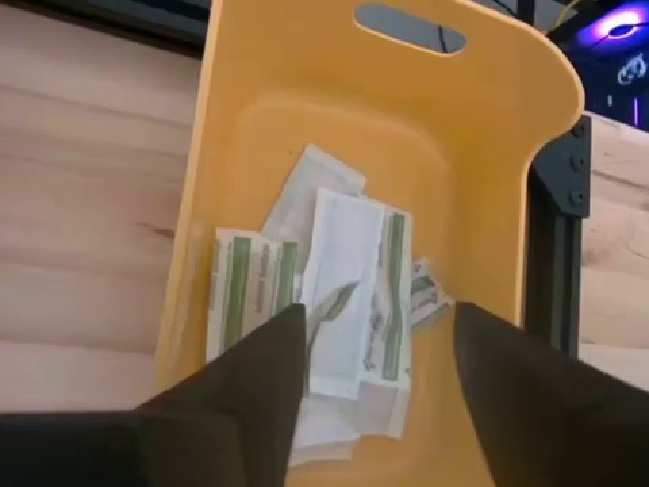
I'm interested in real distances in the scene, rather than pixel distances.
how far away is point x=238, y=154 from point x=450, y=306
4.9 in
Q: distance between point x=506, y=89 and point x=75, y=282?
7.6 in
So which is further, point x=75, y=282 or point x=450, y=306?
Point x=450, y=306
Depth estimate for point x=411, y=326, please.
8.3 in
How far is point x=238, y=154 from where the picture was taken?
7.9 in
